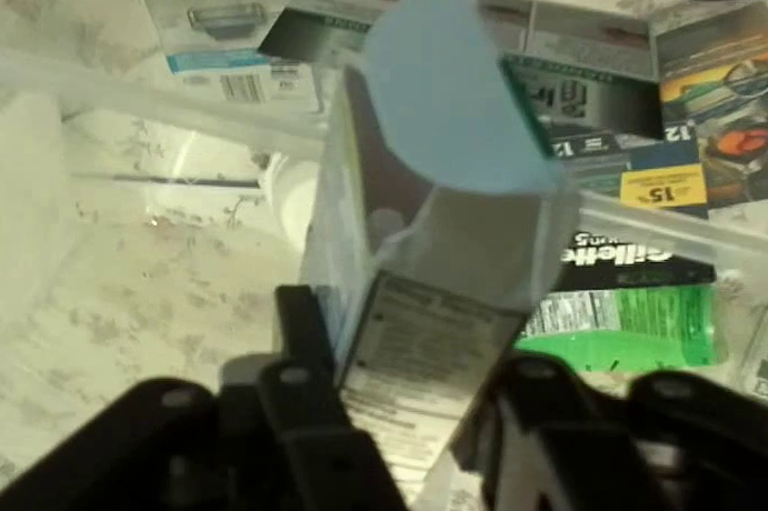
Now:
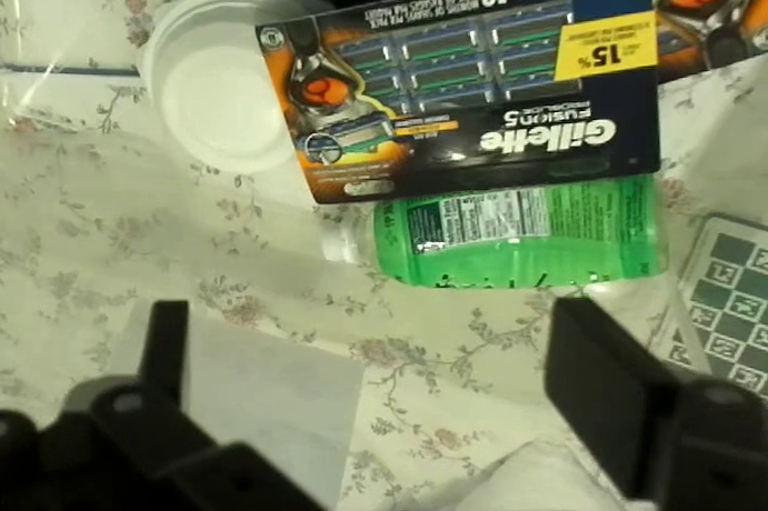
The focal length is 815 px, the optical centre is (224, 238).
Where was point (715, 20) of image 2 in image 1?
[755, 165]
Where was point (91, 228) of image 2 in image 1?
[217, 300]
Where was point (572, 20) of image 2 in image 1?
[631, 168]
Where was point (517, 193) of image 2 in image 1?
[589, 294]
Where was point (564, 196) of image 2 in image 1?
[631, 297]
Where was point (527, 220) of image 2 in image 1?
[599, 316]
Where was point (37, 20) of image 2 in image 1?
[175, 146]
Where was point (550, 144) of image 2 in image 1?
[617, 260]
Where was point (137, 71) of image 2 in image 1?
[258, 184]
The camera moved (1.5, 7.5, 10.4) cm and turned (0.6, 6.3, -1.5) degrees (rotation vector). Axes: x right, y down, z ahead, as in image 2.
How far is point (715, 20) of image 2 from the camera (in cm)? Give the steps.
In image 1: (755, 165)
Lens distortion: small
With the camera's turn undone = (755, 165) rotated by (-0.6, -6.3, 1.5) degrees = (637, 190)
Parallax in y = 190 - 20 = 170 px
Pixels from centre = 190 - 238 = -48 px
Depth = (focal length × move down - pixels from centre × move ahead) / parallax = (815 × 7.5 - (-48) × 10.4) / 170 = (6112.5 - (-499.2)) / 170 = 6611.7 / 170 = 38.9 cm
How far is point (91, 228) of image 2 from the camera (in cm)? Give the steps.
In image 1: (217, 300)
Lens distortion: small
With the camera's turn undone = (217, 300) rotated by (-0.6, -6.3, 1.5) degrees = (125, 308)
Parallax in y = 308 - 228 = 80 px
Pixels from centre = 308 - 238 = 70 px
Depth = (focal length × move down - pixels from centre × move ahead) / parallax = (815 × 7.5 - 70 × 10.4) / 80 = (6112.5 - 728) / 80 = 5384.5 / 80 = 67.3 cm
